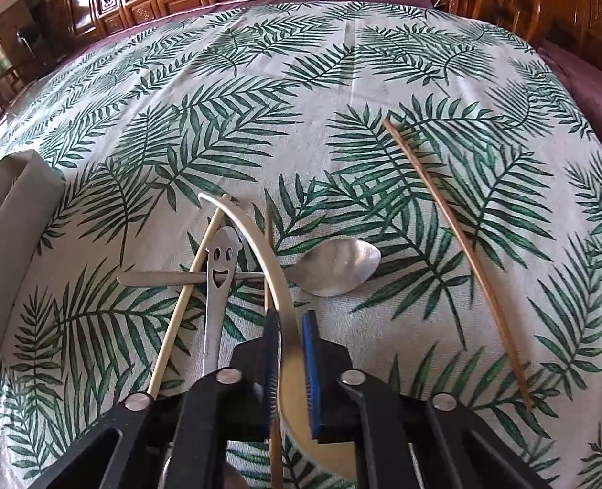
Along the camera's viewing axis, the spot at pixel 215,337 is 13.6 centimetres out.
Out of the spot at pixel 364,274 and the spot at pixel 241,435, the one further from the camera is the spot at pixel 364,274.
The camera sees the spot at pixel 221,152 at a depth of 20.5 centimetres.
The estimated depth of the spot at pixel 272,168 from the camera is 19.0 centimetres.
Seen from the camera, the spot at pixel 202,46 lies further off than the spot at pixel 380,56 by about 6.9 centimetres.
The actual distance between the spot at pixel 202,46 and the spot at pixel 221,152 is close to 25.7 centimetres.
